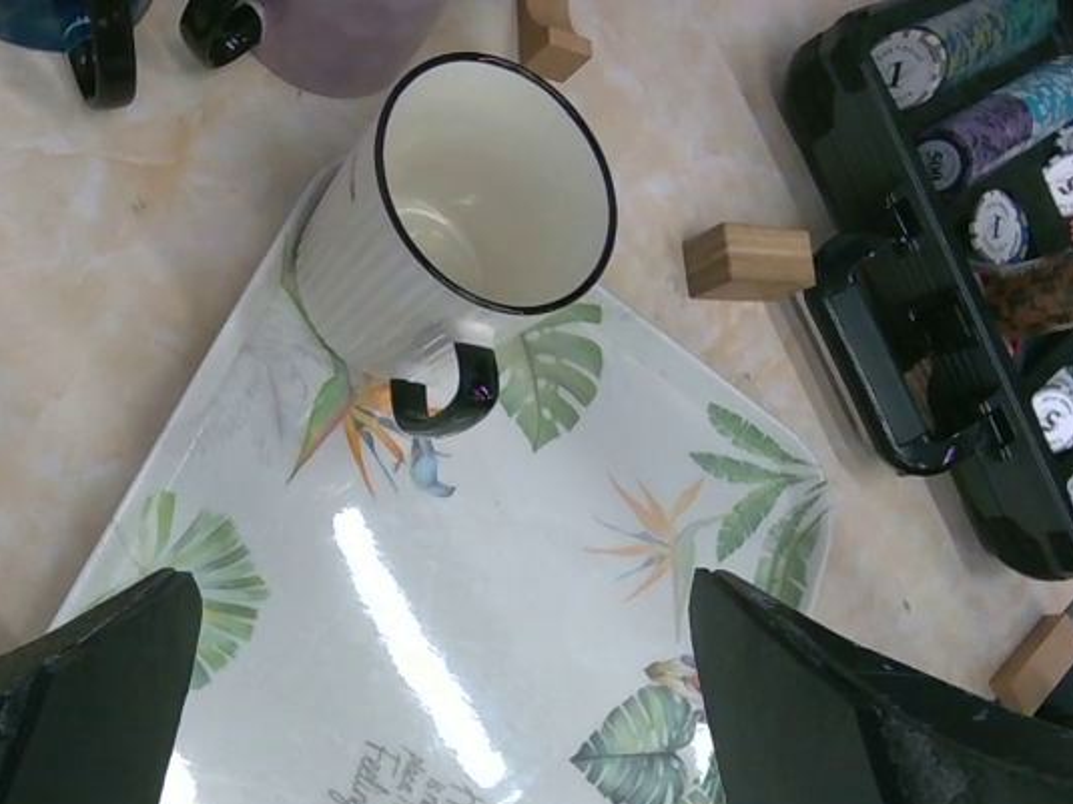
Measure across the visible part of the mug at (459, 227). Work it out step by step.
True size ≈ 12.3 cm
Edge pixels: (347, 364), (565, 99)
Size in the image = √((565 − 347)² + (364 − 99)²) = 343 px
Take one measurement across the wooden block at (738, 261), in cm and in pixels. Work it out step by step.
True size ≈ 6.6 cm
Edge pixels: (684, 261), (813, 261)
Size in the image = 813 − 684 = 129 px
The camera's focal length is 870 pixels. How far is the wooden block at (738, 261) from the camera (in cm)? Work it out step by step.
Distance from the camera = focal length × true size / size in the image = 870 × 6.6 / 129 = 44.5 cm
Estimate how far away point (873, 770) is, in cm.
8.7
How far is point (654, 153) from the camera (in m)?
0.445
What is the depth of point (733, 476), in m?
0.435
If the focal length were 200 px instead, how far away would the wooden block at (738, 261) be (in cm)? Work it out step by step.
Distance from the camera = focal length × true size / size in the image = 200 × 6.6 / 129 = 10.2 cm
